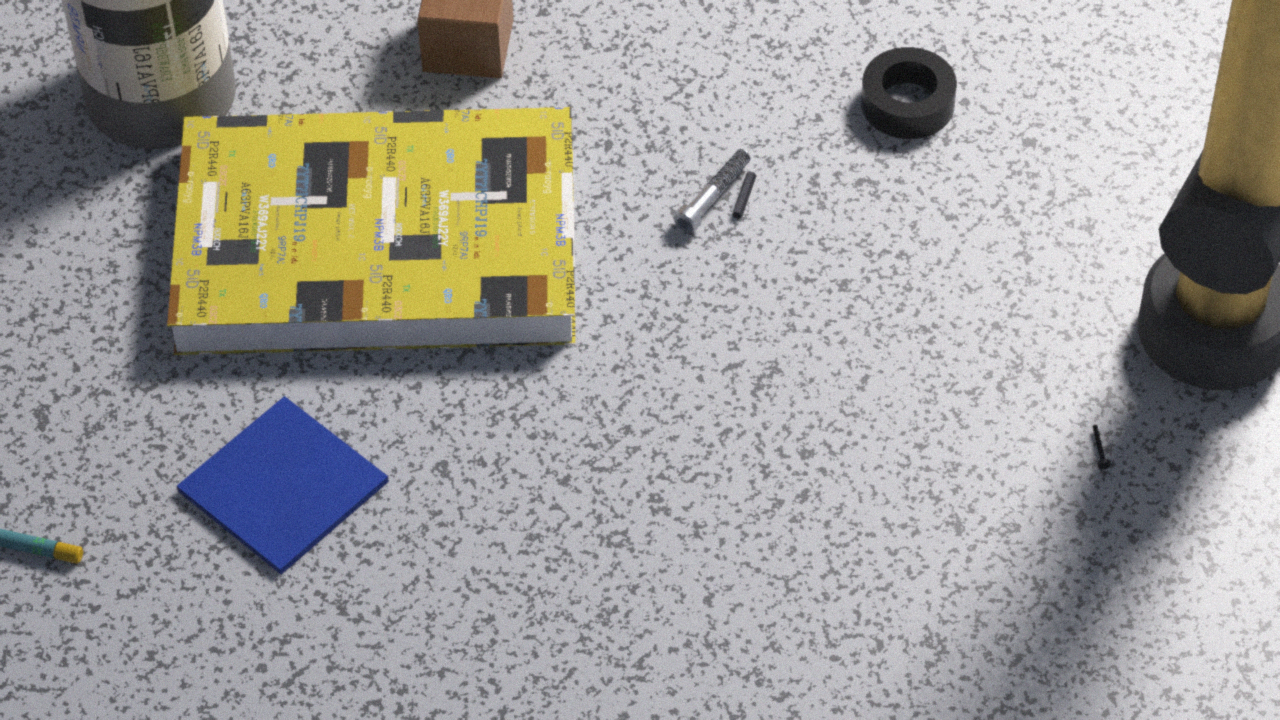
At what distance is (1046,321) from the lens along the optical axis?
175.6 centimetres

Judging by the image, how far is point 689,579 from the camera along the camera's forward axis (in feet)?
5.436

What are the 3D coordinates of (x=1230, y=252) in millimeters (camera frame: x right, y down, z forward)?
(302, -55, 1639)

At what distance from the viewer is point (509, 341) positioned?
1.749m

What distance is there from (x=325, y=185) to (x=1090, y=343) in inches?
17.02

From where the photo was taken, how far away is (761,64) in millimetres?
1873

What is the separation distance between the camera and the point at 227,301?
1.737 meters

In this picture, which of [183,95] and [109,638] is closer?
[109,638]

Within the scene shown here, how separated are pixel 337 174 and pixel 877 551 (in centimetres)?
37.8

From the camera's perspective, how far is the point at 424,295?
1738 mm

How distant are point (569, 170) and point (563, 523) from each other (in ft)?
0.727

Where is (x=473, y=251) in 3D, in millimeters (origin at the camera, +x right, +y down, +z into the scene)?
(-91, -60, 1756)

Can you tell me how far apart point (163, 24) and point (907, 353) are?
1.465ft

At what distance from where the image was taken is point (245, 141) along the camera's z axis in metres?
1.806

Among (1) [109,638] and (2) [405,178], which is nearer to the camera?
(1) [109,638]

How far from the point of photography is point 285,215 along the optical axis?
1773mm

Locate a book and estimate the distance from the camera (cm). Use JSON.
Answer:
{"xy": [374, 231], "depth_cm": 176.5}
